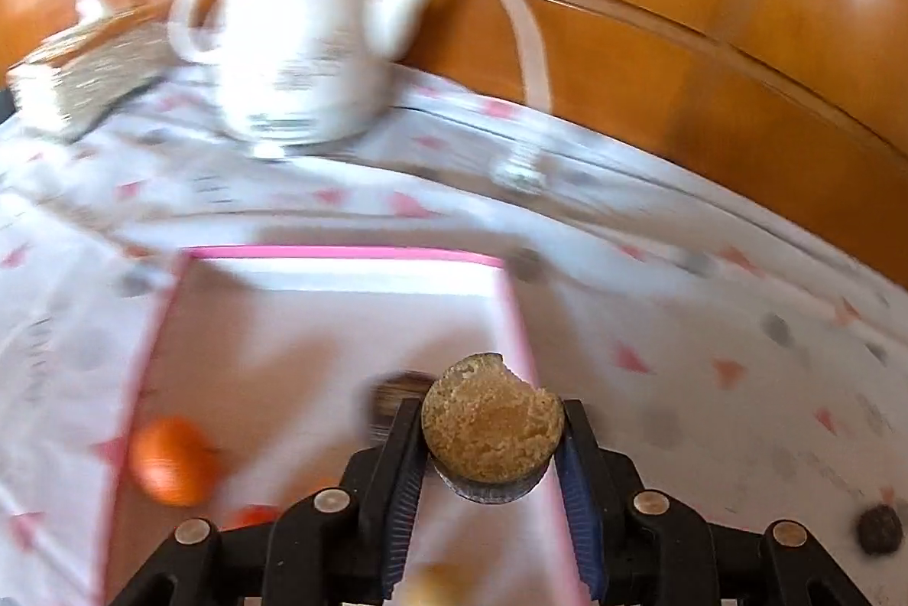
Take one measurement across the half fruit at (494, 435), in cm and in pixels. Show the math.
True span: about 3.3 cm
Opposite edges: (429, 390), (545, 471)
Apparent span = sqrt((545 - 429)^2 + (471 - 390)^2) = 141 px
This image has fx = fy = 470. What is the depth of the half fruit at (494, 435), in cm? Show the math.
Distance = focal length * true span / apparent span = 470 * 3.3 / 141 = 11.0 cm
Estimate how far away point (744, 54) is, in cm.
34.8
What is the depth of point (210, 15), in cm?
46.2
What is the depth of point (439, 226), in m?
0.310
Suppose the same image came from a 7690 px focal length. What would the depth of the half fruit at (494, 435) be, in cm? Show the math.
Distance = focal length * true span / apparent span = 7690 * 3.3 / 141 = 180.0 cm
